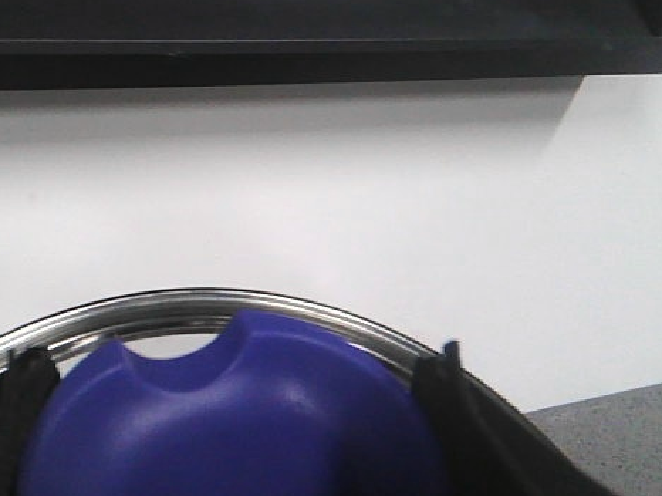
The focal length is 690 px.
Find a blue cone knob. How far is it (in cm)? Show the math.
Location: (270, 451)
Endpoints: (29, 441), (436, 441)
Size in the image = 436 - 29 = 407 px
Real size: about 5.1 cm
Distance from the camera = focal length * real size / size in the image = 690 * 5.1 / 407 = 8.6 cm
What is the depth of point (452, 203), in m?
0.49
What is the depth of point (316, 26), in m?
0.34
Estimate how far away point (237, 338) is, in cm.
9.8
